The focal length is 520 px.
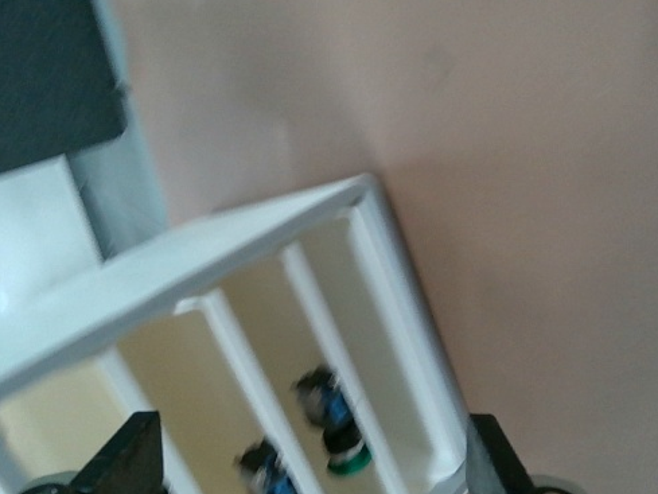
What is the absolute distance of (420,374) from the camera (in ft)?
1.412

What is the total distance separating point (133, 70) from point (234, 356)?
48.5cm

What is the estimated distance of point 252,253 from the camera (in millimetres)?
337

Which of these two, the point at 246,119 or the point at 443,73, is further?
the point at 246,119

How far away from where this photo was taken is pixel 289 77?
17.10 inches

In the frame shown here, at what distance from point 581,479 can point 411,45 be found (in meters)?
0.331

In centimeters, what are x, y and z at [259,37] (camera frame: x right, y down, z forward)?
(-5.9, -17.8, 44.3)

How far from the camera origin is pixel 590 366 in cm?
32.8

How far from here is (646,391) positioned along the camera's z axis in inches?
11.93

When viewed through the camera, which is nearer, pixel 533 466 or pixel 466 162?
pixel 466 162

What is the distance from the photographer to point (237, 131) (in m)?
0.535

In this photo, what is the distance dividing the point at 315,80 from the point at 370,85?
61 millimetres

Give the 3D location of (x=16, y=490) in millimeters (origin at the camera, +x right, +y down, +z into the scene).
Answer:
(-151, 118, 256)

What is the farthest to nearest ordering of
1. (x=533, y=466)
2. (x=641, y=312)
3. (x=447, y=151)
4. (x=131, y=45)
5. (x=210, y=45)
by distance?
(x=131, y=45) > (x=210, y=45) > (x=533, y=466) > (x=447, y=151) > (x=641, y=312)

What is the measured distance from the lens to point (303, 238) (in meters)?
0.381

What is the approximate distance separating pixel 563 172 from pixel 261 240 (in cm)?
18.6

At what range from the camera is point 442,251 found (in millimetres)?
385

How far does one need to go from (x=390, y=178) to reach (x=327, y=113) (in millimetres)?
76

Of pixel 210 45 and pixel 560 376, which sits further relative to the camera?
pixel 210 45

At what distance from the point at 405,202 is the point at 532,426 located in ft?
0.642

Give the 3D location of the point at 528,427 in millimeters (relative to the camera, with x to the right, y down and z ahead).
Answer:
(153, 138, 394)

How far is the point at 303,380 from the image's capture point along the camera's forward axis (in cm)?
40.5

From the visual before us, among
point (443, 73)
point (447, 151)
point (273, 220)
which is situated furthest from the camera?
point (273, 220)
